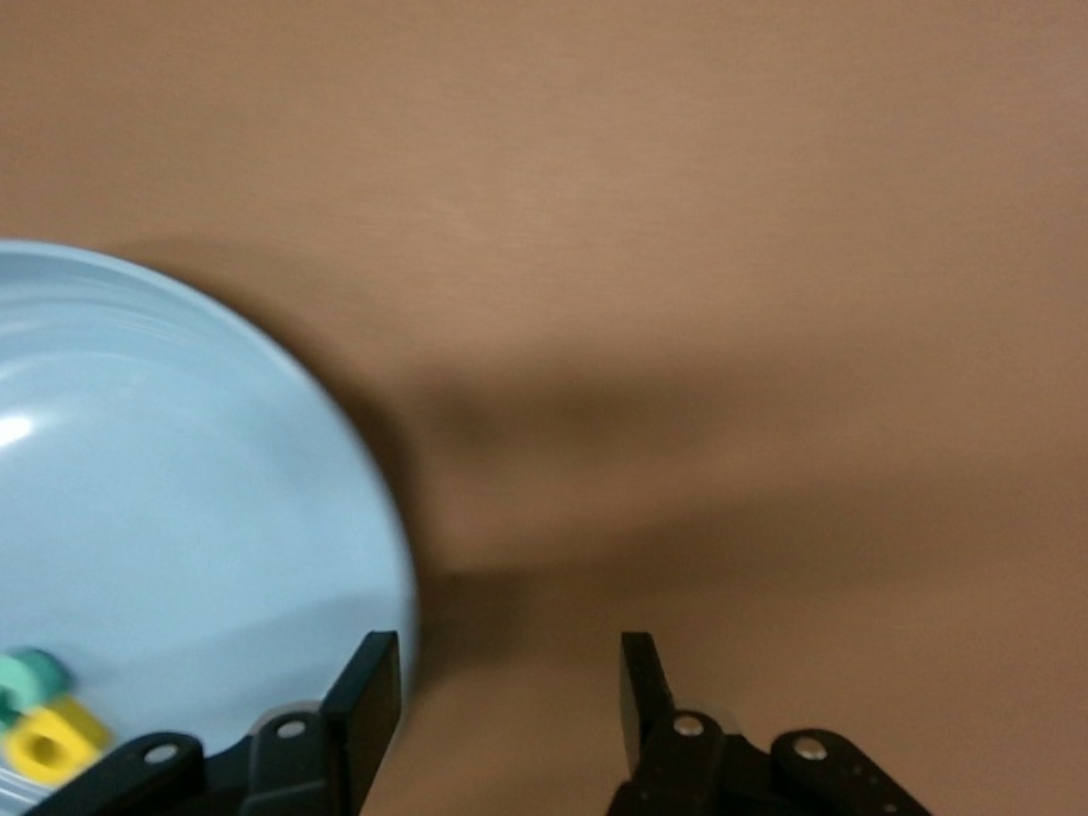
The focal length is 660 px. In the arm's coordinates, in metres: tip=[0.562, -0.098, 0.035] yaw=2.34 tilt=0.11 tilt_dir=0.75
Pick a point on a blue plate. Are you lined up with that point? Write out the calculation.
Blue plate: at (206, 553)
Going straight down, the gripper lands at: (516, 590)
Offset right in the image ≈ -0.093 m
Offset up in the image ≈ 0.016 m
Image right, in the arm's axes = (cos(yaw), sin(yaw)) = (cos(2.34), sin(2.34)) = (-0.696, 0.718)
Image up, in the arm's axes = (-sin(yaw), cos(yaw)) = (-0.718, -0.696)
Move = offset right · image right + offset up · image up = -0.093 · (-0.696, 0.718) + 0.016 · (-0.718, -0.696) = (0.053, -0.078) m
Goal = tip + move = (0.562, -0.098) + (0.053, -0.078) = (0.615, -0.176) m
Distance to move = √(0.053² + (-0.078)²) = 0.094 m
Lined up (within 0.02 m)? 0.094 ≥ 0.02, so no
